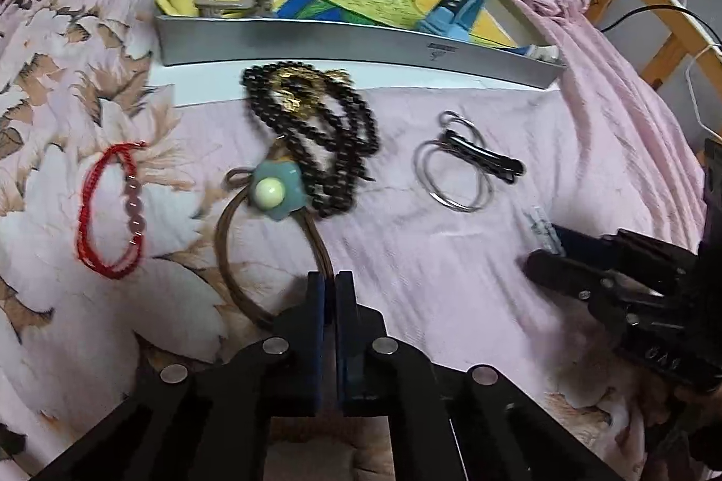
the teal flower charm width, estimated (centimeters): 2.1
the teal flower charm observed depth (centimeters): 12.6
